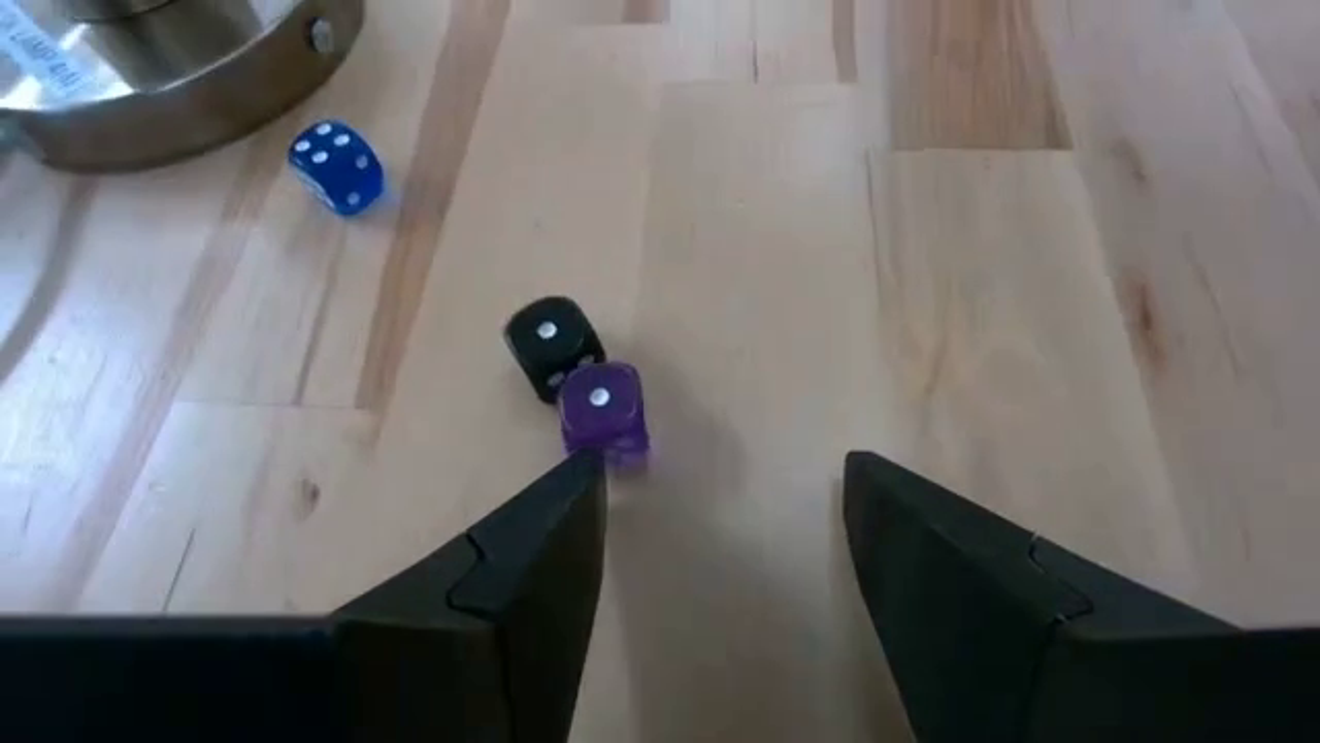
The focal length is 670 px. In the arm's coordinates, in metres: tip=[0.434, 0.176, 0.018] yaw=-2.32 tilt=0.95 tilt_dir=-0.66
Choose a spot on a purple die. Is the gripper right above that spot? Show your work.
Purple die: pixel (605, 413)
Going straight down, the gripper lands at: (726, 493)
Offset right in the picture ≈ -0.017 m
Offset up in the picture ≈ 0.007 m
Picture right, in the arm's axes = (cos(yaw), sin(yaw)) = (cos(-2.32), sin(-2.32)) = (-0.681, -0.732)
Picture up, in the arm's axes = (-sin(yaw), cos(yaw)) = (0.732, -0.681)
Move = offset right × picture right + offset up × picture up = -0.017 × (-0.681, -0.732) + 0.007 × (0.732, -0.681) = (0.017, 0.008) m
Goal = tip + move = (0.434, 0.176) + (0.017, 0.008) = (0.451, 0.184) m
Length of the move = √(0.017² + 0.008²) = 0.019 m
Lined up (within 0.02 m)? 0.019 < 0.02, so yes
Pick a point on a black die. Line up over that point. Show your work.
Black die: pixel (549, 345)
Going straight down, the gripper lands at: (726, 493)
Offset right in the picture ≈ -0.027 m
Offset up in the picture ≈ 0.020 m
Picture right, in the arm's axes = (cos(yaw), sin(yaw)) = (cos(-2.32), sin(-2.32)) = (-0.681, -0.732)
Picture up, in the arm's axes = (-sin(yaw), cos(yaw)) = (0.732, -0.681)
Move = offset right × picture right + offset up × picture up = -0.027 × (-0.681, -0.732) + 0.020 × (0.732, -0.681) = (0.033, 0.006) m
Goal = tip + move = (0.434, 0.176) + (0.033, 0.006) = (0.467, 0.182) m
Length of the move = √(0.033² + 0.006²) = 0.034 m
Lined up already (within 0.02 m)? 0.034 ≥ 0.02, so no
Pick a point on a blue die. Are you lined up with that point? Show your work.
Blue die: pixel (337, 168)
Going straight down, the gripper lands at: (726, 493)
Offset right in the picture ≈ -0.075 m
Offset up in the picture ≈ 0.064 m
Picture right, in the arm's axes = (cos(yaw), sin(yaw)) = (cos(-2.32), sin(-2.32)) = (-0.681, -0.732)
Picture up, in the arm's axes = (-sin(yaw), cos(yaw)) = (0.732, -0.681)
Move = offset right × picture right + offset up × picture up = -0.075 × (-0.681, -0.732) + 0.064 × (0.732, -0.681) = (0.098, 0.011) m
Goal = tip + move = (0.434, 0.176) + (0.098, 0.011) = (0.532, 0.187) m
Length of the move = √(0.098² + 0.011²) = 0.099 m
Lined up (within 0.02 m)? 0.099 ≥ 0.02, so no
